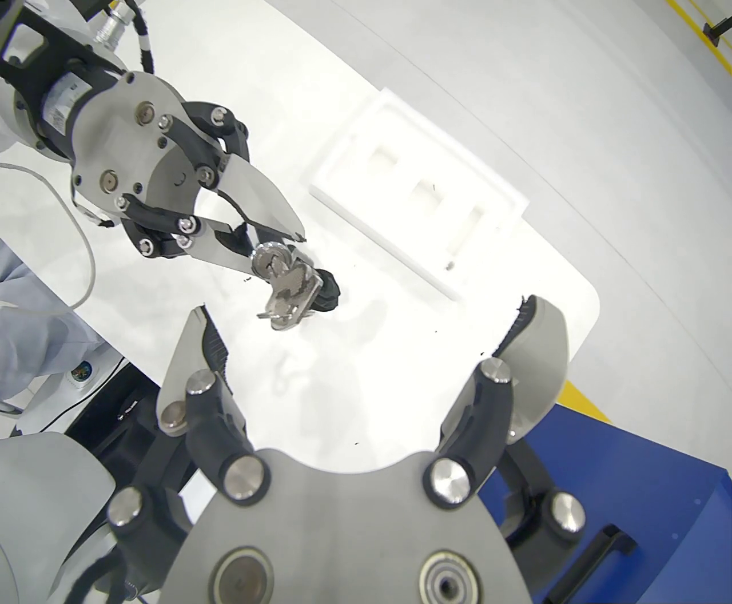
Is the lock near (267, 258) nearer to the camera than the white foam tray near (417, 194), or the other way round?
the lock
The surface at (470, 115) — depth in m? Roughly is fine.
1.14 meters
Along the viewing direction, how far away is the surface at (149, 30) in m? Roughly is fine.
0.42 meters
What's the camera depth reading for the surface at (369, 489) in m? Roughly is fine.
0.06 meters
